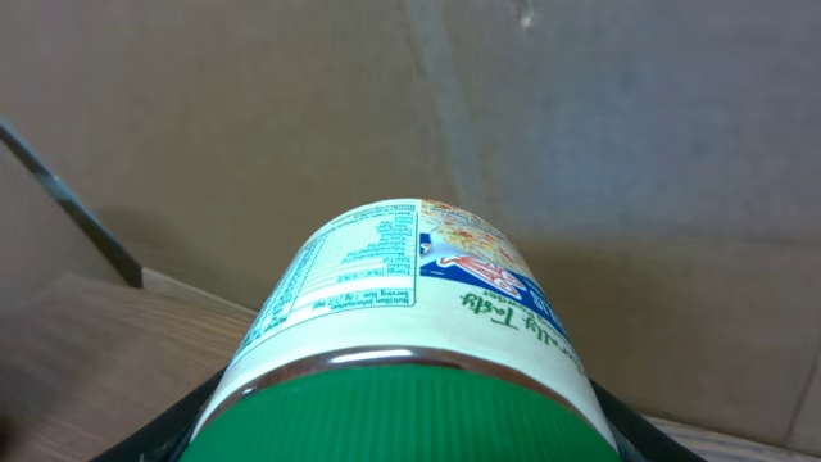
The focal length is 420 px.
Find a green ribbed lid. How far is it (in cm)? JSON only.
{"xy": [380, 412], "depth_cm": 5.1}
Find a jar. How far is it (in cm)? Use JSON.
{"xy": [406, 361], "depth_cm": 5.8}
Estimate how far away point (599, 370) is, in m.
0.239
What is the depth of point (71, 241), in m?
0.732
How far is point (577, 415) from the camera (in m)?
0.060
